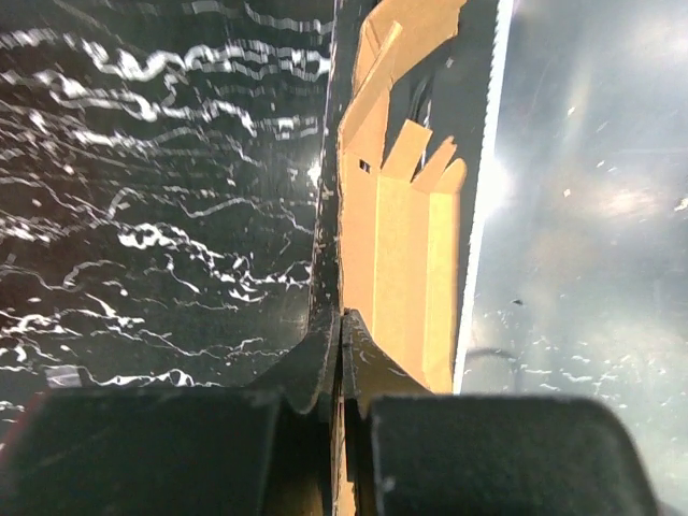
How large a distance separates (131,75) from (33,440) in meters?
0.47

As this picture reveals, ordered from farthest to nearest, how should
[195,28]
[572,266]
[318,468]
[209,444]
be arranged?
[572,266] → [195,28] → [318,468] → [209,444]

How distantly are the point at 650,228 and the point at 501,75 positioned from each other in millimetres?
226

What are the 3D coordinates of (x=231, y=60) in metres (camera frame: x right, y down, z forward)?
(-0.113, -0.200, 0.413)

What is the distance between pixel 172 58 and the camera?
41.2cm

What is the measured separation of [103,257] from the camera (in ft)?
1.43

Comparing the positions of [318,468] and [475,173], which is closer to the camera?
[318,468]

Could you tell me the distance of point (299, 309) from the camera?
44.6 centimetres

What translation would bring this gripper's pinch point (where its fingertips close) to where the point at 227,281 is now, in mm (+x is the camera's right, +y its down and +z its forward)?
(-122, 1, 291)

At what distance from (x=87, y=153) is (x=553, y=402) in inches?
19.41

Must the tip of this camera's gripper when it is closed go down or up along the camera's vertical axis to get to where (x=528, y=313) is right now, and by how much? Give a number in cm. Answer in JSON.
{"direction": "down", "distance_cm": 3.6}

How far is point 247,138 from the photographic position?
1.383 ft

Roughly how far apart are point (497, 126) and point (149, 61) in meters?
0.35

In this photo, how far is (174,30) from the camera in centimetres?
40.9

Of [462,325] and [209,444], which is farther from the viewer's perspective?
[462,325]

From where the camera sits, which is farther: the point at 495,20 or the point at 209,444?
the point at 495,20

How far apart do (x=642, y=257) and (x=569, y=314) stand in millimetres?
98

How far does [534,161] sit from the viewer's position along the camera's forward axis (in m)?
0.43

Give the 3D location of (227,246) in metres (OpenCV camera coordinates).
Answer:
(-0.123, -0.016, 0.436)

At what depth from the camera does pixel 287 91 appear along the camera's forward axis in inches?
16.45

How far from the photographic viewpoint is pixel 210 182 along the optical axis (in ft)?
1.40

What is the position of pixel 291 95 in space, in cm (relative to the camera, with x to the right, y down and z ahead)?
(-5.4, -16.7, 41.8)

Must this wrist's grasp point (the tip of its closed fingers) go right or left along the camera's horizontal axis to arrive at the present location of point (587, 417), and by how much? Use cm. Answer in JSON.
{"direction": "right", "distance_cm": 2.1}

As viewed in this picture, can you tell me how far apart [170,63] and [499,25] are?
0.33 metres

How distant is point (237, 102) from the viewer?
418 millimetres

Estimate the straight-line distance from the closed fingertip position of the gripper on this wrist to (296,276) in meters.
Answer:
0.30

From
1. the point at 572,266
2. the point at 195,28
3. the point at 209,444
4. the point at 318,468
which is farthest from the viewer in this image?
the point at 572,266
